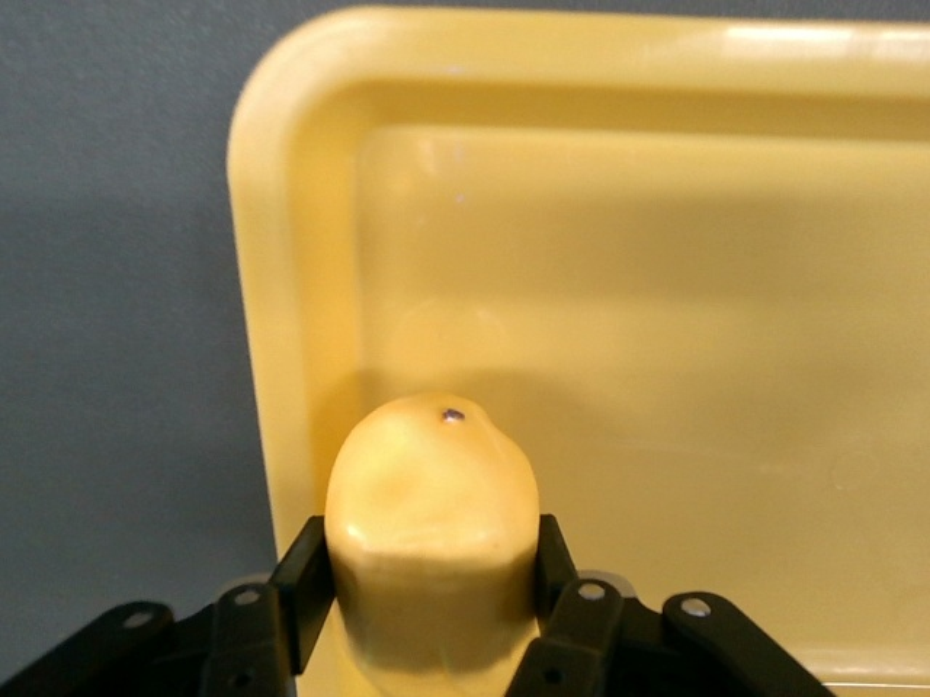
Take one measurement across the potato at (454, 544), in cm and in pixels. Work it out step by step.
True size ≈ 5.0 cm
Opposite edges: (327, 544), (536, 544)
Apparent size = 536 - 327 = 209 px
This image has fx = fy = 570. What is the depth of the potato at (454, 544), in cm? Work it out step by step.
Distance from the camera = focal length * true size / apparent size = 570 * 5.0 / 209 = 13.6 cm
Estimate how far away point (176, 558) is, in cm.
21.7
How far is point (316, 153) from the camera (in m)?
0.142
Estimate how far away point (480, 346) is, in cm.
18.0
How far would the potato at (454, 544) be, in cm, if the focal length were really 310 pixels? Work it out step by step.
Distance from the camera = focal length * true size / apparent size = 310 * 5.0 / 209 = 7.4 cm
